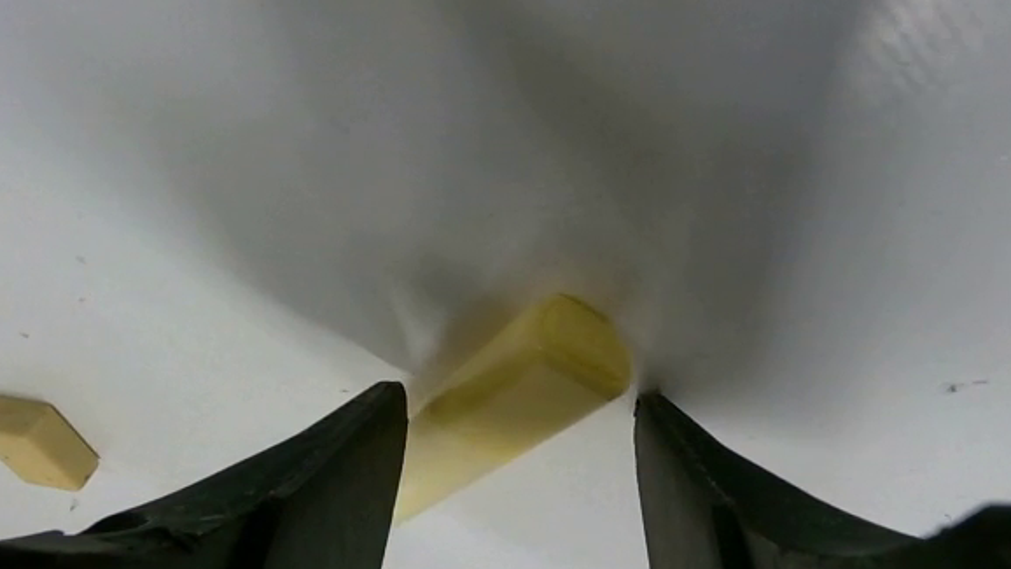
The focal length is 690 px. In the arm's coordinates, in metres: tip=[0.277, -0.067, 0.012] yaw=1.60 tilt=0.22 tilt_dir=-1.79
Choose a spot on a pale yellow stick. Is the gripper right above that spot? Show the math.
Pale yellow stick: pixel (511, 393)
Where the gripper would land: (518, 401)
Error right in the picture: about 0.003 m
Error up in the picture: about 0.018 m
Picture right, in the arm's axes = (cos(yaw), sin(yaw)) = (cos(1.60), sin(1.60)) = (-0.029, 1.000)
Picture up, in the arm's axes = (-sin(yaw), cos(yaw)) = (-1.000, -0.029)
Move = error right * picture right + error up * picture up = 0.003 * (-0.029, 1.000) + 0.018 * (-1.000, -0.029) = (-0.018, 0.002) m
Goal = tip + move = (0.277, -0.067) + (-0.018, 0.002) = (0.259, -0.065) m
Distance to move = sqrt((-0.018)^2 + 0.002^2) = 0.018 m
Lined up (within 0.02 m)? 0.018 < 0.02, so yes
